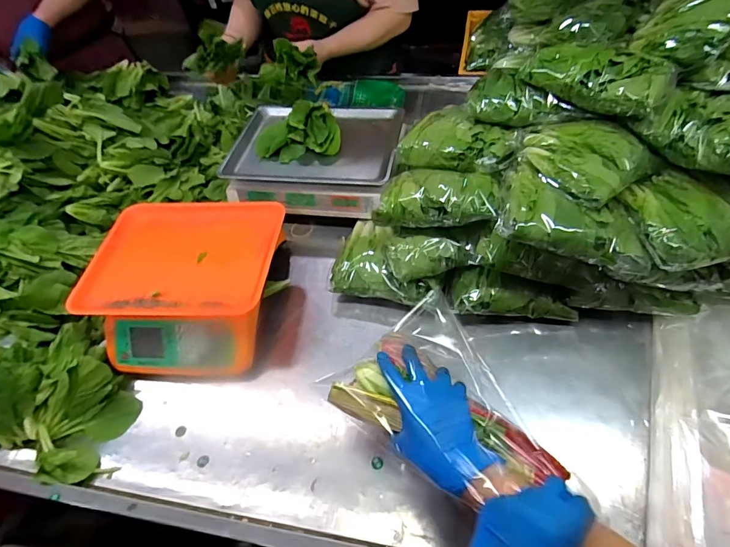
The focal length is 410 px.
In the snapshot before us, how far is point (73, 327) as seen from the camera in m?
0.716

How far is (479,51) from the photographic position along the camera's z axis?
1180mm

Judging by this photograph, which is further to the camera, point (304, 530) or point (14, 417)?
point (14, 417)

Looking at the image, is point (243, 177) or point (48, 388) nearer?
point (48, 388)

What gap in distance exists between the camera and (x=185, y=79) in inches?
52.30

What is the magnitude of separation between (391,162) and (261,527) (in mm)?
622

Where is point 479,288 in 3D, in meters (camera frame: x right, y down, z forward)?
(0.186, 0.025, 0.646)

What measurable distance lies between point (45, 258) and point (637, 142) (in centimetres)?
100.4

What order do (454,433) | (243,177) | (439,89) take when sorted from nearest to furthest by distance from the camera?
(454,433) → (243,177) → (439,89)

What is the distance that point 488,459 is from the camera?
40.4 cm

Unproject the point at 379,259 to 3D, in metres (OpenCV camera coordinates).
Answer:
(0.028, -0.023, 0.709)

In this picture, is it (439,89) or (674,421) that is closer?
(674,421)

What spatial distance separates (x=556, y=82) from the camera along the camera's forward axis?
587 mm

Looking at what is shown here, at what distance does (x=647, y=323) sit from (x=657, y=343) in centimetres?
3.6

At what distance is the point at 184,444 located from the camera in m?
0.650

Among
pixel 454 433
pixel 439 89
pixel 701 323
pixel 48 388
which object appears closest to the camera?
pixel 454 433

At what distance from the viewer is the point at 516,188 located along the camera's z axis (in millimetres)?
578

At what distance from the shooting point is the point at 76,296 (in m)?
0.692

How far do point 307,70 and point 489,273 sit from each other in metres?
0.630

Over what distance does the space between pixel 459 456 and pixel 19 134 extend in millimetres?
950

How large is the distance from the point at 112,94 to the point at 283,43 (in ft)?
2.323

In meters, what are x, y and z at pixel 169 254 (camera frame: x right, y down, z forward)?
(-0.317, -0.031, 0.717)

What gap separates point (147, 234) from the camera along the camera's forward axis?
2.436 ft
